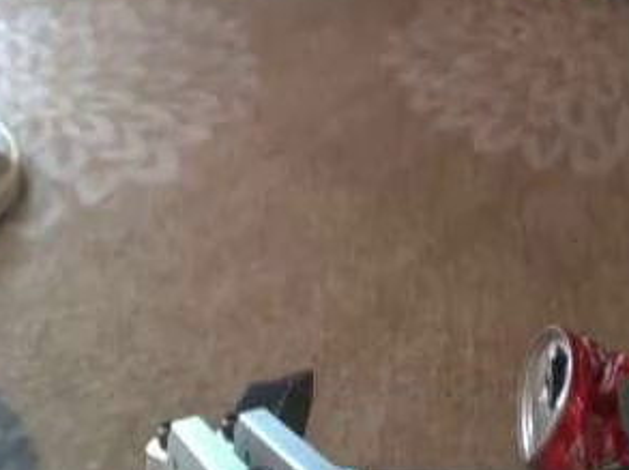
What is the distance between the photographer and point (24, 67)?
0.750 metres

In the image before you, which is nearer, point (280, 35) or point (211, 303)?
point (211, 303)

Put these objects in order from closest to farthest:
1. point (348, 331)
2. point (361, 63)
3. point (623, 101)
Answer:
1. point (348, 331)
2. point (623, 101)
3. point (361, 63)

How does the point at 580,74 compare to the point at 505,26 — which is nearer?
the point at 580,74

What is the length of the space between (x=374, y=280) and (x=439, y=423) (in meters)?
0.105

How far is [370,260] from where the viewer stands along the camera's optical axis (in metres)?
0.464

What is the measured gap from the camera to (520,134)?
55.6cm

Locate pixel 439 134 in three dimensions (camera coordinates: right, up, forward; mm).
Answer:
(104, 63, 570)

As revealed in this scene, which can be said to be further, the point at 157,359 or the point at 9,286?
the point at 9,286

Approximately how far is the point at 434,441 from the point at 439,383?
3.3cm

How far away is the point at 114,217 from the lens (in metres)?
0.535

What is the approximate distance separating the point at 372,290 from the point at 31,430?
193 millimetres

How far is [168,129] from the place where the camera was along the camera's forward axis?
62.8 centimetres

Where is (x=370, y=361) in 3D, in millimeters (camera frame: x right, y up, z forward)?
(33, -53, 400)

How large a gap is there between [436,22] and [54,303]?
1.476 ft

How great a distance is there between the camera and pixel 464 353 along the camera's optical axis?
39.3 cm

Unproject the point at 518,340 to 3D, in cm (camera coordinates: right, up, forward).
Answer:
(11.8, -4.6, 39.5)

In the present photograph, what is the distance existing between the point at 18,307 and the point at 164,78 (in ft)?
0.906

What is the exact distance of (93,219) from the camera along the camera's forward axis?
1.757 ft

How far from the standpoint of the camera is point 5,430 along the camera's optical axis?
15.77 inches

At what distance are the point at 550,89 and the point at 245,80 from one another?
0.945 ft

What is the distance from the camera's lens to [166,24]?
0.804m

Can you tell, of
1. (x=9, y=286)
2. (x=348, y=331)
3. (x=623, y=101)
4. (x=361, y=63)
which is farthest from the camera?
(x=361, y=63)
